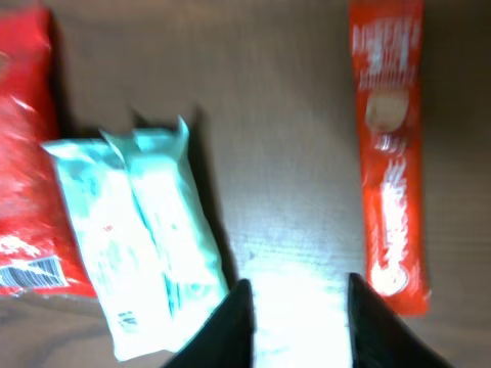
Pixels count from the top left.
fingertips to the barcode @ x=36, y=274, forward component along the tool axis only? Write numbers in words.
sixty-nine millimetres
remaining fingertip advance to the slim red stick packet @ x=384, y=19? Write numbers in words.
one hundred millimetres
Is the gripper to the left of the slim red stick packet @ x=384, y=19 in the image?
yes
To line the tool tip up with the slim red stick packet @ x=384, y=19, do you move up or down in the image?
up
